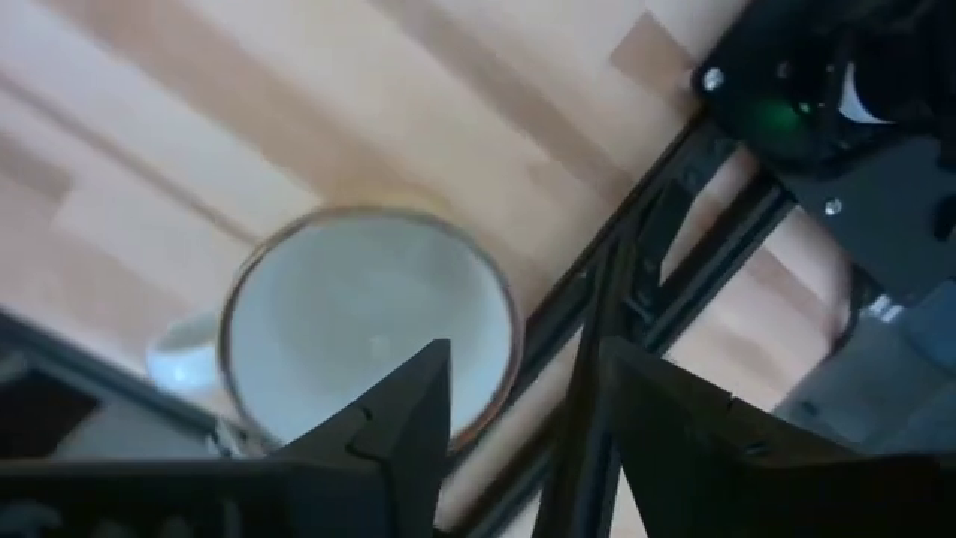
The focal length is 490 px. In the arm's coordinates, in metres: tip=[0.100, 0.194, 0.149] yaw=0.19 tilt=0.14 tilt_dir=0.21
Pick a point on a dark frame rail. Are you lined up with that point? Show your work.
Dark frame rail: pixel (657, 284)
Spot straight below the gripper: (493, 281)
Gap right in the picture ≈ 0.091 m
Gap up in the picture ≈ -0.031 m
Picture right, in the arm's axes = (cos(yaw), sin(yaw)) = (cos(0.19), sin(0.19)) = (0.982, 0.189)
Picture up, in the arm's axes = (-sin(yaw), cos(yaw)) = (-0.189, 0.982)
Move = gap right * picture right + gap up * picture up = 0.091 * (0.982, 0.189) + (-0.031) * (-0.189, 0.982) = (0.095, -0.013) m
Target = tip + move = (0.100, 0.194) + (0.095, -0.013) = (0.195, 0.181) m
Length of the move = sqrt(0.095^2 + (-0.013)^2) = 0.096 m
Lined up (within 0.02 m)? 0.096 >= 0.02, so no
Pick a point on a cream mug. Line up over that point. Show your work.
Cream mug: pixel (366, 336)
Spot straight below the gripper: (493, 281)
Gap right in the picture ≈ -0.040 m
Gap up in the picture ≈ -0.017 m
Picture right, in the arm's axes = (cos(yaw), sin(yaw)) = (cos(0.19), sin(0.19)) = (0.982, 0.189)
Picture up, in the arm's axes = (-sin(yaw), cos(yaw)) = (-0.189, 0.982)
Move = gap right * picture right + gap up * picture up = -0.040 * (0.982, 0.189) + (-0.017) * (-0.189, 0.982) = (-0.036, -0.024) m
Target = tip + move = (0.100, 0.194) + (-0.036, -0.024) = (0.064, 0.170) m
Length of the move = sqrt((-0.036)^2 + (-0.024)^2) = 0.043 m
Lined up before the move (within 0.02 m)? 0.043 >= 0.02, so no
